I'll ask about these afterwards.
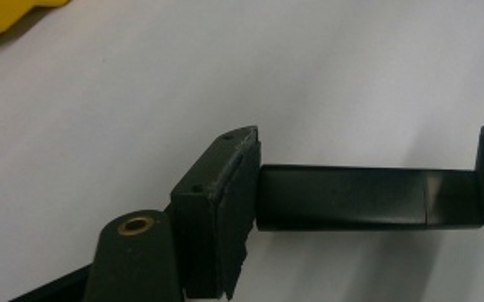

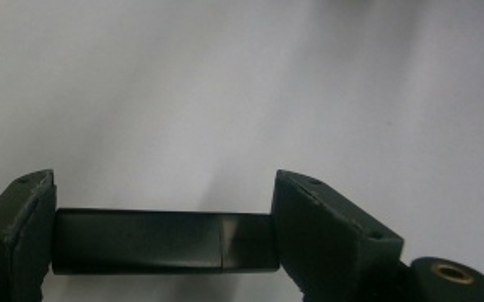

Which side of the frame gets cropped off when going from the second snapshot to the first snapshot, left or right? right
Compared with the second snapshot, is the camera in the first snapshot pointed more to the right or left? left
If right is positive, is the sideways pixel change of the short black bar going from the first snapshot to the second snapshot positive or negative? negative
